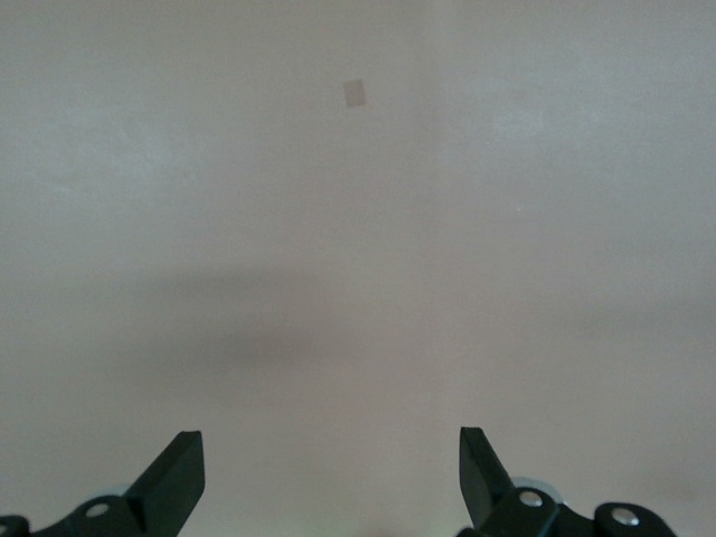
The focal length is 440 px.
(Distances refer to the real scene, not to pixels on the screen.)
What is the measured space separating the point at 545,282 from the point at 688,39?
0.316 metres

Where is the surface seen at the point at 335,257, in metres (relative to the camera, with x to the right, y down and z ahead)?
(-0.034, -0.020, 0.560)

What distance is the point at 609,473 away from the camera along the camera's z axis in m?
0.603

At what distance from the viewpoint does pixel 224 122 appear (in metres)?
0.531

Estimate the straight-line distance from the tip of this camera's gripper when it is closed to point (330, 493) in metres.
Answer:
0.532

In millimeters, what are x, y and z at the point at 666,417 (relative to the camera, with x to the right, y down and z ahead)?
(413, 196, 583)

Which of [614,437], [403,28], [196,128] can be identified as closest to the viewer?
[403,28]

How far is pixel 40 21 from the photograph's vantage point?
0.515 metres

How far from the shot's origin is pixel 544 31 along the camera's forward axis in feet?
1.626

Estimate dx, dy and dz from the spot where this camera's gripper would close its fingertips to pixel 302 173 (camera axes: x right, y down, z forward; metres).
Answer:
(-0.063, -0.186, 0.376)

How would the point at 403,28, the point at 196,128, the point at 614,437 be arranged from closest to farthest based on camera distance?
the point at 403,28, the point at 196,128, the point at 614,437

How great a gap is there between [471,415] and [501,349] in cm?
10.3

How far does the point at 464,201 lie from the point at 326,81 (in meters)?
0.223

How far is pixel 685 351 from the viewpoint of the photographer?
563mm

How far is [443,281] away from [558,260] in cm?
14.7

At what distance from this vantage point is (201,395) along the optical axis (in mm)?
606

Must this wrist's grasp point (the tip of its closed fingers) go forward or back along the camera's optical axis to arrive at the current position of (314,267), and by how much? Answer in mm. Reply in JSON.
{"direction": "forward", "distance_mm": 399}

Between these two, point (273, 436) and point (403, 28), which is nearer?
point (403, 28)

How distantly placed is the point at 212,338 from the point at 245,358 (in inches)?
2.08

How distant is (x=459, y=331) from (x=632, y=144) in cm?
30.9

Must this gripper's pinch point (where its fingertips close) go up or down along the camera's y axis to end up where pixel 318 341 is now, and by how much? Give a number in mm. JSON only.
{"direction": "down", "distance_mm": 30}

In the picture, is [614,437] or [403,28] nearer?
[403,28]

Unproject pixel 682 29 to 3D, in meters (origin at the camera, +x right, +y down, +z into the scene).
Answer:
(0.365, -0.277, 0.489)

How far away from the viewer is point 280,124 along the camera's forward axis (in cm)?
52.9

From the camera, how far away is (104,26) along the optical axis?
0.514 meters

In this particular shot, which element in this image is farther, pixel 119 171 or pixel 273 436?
pixel 273 436

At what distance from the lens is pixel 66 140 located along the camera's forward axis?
542 millimetres
